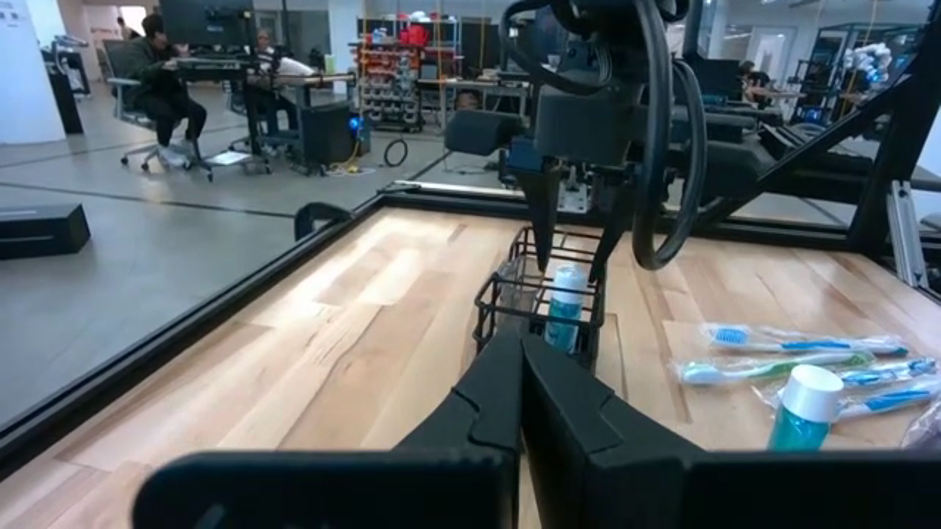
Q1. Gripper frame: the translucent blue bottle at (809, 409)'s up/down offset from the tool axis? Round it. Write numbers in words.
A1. Down by ten centimetres

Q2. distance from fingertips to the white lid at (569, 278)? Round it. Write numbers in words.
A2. Twenty-eight centimetres

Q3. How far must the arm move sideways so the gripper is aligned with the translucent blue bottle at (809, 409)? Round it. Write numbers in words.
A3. Right by seventeen centimetres

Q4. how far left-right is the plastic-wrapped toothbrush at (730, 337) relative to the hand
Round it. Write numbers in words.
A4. Right by twenty-four centimetres

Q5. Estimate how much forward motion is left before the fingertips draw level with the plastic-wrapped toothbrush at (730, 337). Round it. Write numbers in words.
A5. Thirty-two centimetres

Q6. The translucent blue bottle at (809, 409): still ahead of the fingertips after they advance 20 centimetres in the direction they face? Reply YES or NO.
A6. NO

